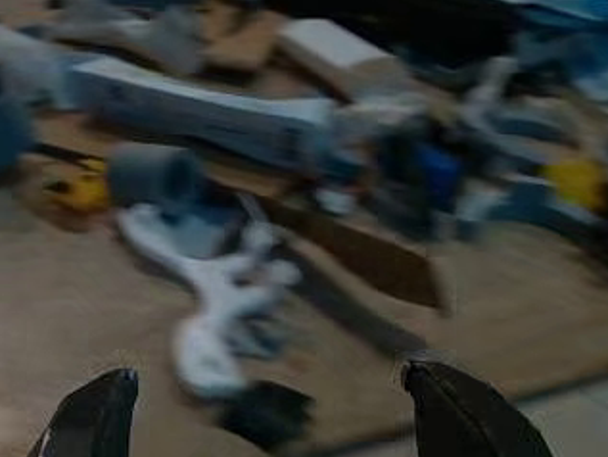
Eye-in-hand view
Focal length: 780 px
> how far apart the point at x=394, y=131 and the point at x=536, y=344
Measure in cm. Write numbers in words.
fourteen centimetres
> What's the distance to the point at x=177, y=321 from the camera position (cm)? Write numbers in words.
twenty-five centimetres
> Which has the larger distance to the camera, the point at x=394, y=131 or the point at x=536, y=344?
the point at x=394, y=131
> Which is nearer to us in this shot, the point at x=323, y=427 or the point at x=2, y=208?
the point at x=323, y=427
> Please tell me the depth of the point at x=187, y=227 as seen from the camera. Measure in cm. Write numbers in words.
thirty centimetres
